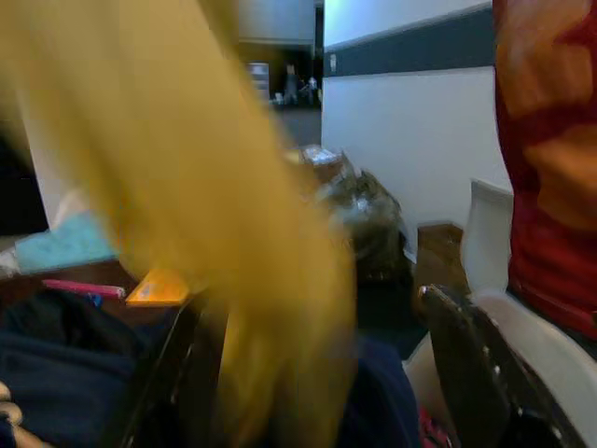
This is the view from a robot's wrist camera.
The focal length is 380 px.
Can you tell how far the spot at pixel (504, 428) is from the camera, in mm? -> Depth: 69 millimetres.
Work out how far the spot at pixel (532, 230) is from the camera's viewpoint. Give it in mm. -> About 418 millimetres.
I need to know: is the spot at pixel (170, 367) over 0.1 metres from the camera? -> No
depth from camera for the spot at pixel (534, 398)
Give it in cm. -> About 6.8 centimetres from the camera.
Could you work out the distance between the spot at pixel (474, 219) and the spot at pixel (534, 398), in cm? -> Roughly 99.2 centimetres in a straight line.
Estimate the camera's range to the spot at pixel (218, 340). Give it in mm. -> The spot at pixel (218, 340) sits about 92 millimetres away.
